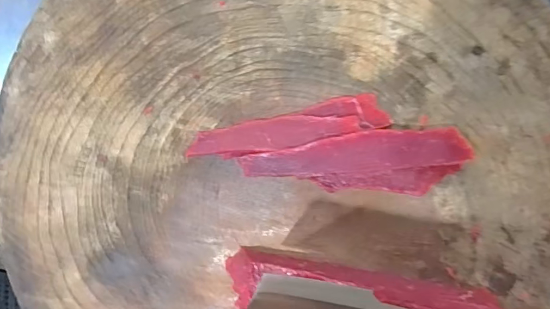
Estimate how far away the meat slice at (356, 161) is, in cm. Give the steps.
Endpoints: (239, 164), (473, 155)
True size ≈ 14.7 cm
Size in pixels = √((473 − 239)² + (164 − 155)²) = 234 px
Focal length ≈ 380 px
Depth = focal length × true size / size in pixels = 380 × 14.7 / 234 = 23.9 cm
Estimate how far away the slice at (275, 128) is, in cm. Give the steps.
Endpoints: (186, 153), (383, 110)
True size ≈ 13.0 cm
Size in pixels = √((383 − 186)² + (153 − 110)²) = 202 px
Depth = focal length × true size / size in pixels = 380 × 13.0 / 202 = 24.5 cm
